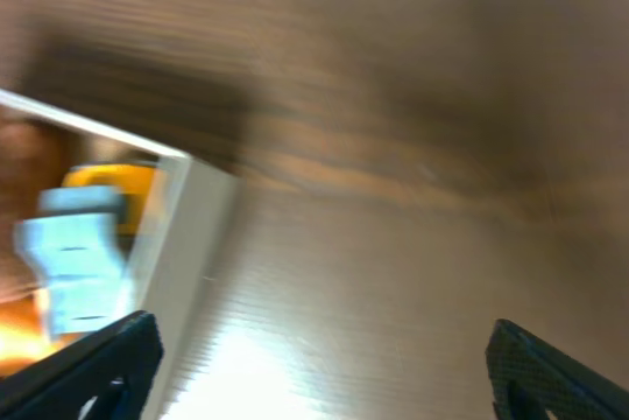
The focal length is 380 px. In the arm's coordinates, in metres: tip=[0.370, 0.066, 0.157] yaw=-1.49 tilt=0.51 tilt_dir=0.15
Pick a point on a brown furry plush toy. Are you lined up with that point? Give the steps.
Brown furry plush toy: at (9, 163)
Spot straight below the gripper: (328, 277)
Error right in the image ≈ -0.176 m
Error up in the image ≈ 0.066 m
Image right, in the arm's axes = (cos(yaw), sin(yaw)) = (cos(-1.49), sin(-1.49)) = (0.081, -0.997)
Image up, in the arm's axes = (-sin(yaw), cos(yaw)) = (0.997, 0.081)
Move = error right × image right + error up × image up = -0.176 × (0.081, -0.997) + 0.066 × (0.997, 0.081) = (0.052, 0.181) m
Goal = tip + move = (0.370, 0.066) + (0.052, 0.181) = (0.422, 0.247) m
Distance to move = √(0.052² + 0.181²) = 0.188 m
Lined up (within 0.02 m)? 0.188 ≥ 0.02, so no
